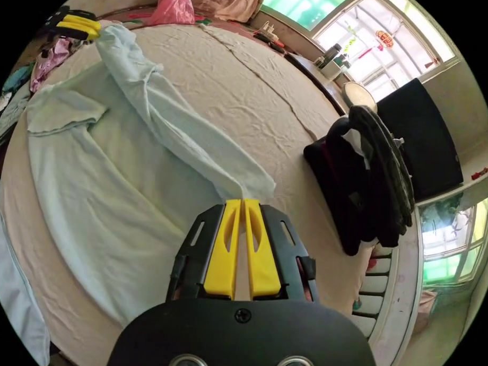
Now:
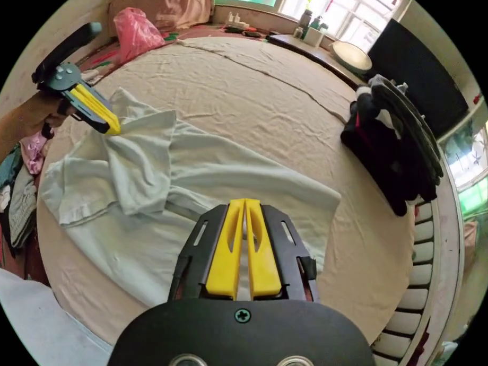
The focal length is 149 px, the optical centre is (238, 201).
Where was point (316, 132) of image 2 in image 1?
[277, 136]
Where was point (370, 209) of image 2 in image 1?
[310, 231]
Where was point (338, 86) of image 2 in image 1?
[329, 114]
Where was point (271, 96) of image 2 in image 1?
[248, 92]
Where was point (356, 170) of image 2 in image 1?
[308, 187]
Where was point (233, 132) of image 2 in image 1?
[188, 104]
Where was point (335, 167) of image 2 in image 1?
[282, 173]
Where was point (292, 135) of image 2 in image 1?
[246, 127]
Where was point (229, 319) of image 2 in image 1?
on the gripper
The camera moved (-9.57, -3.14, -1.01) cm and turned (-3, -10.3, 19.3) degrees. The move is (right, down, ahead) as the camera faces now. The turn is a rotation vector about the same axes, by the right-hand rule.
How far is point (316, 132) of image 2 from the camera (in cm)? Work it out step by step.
Match in image 1: (277, 136)
Lens distortion: too large to triangulate
Depth ≈ 29.2 cm
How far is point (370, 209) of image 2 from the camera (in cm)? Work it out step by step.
Match in image 1: (310, 231)
Lens distortion: too large to triangulate
Depth ≈ 26.0 cm
